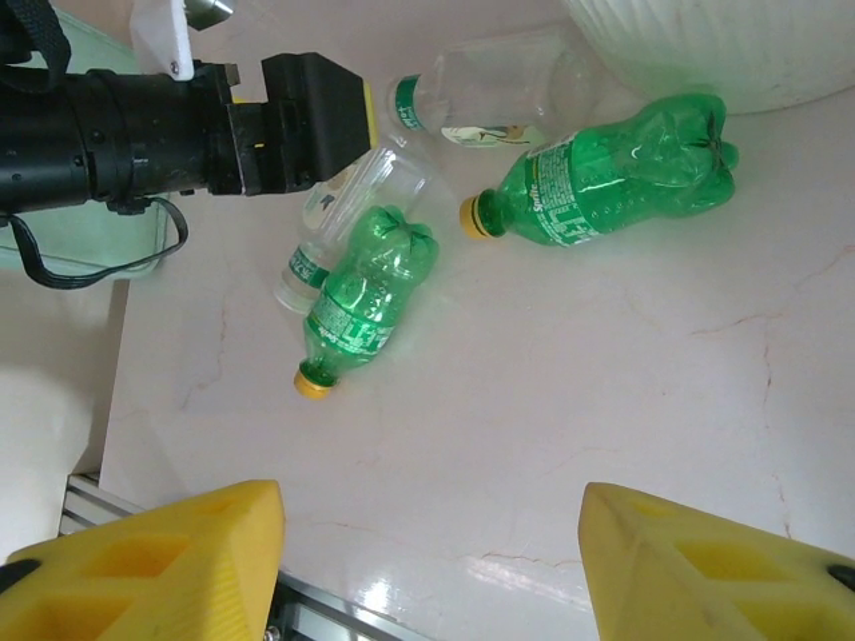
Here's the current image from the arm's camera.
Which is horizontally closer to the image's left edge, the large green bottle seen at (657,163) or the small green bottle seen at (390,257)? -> The small green bottle.
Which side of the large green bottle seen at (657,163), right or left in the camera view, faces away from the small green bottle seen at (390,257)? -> Right.
